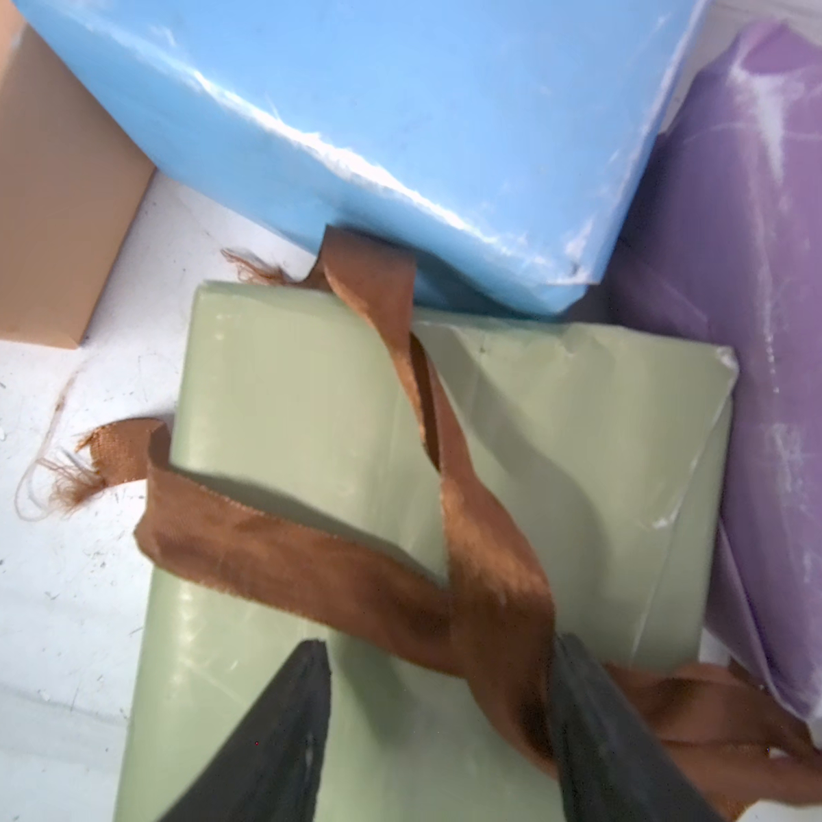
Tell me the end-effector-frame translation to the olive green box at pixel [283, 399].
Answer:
Go 3.5 cm left, 4.2 cm up and 3.1 cm forward.
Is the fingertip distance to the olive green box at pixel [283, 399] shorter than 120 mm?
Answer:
Yes.
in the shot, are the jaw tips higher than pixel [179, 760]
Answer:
Yes.
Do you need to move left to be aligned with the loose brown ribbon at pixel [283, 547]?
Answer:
Yes.
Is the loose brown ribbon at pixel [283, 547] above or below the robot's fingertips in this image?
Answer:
In the image, the loose brown ribbon at pixel [283, 547] is above the robot's fingertips.
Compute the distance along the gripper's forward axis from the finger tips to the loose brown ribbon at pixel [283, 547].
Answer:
Around 1.4 cm to go.
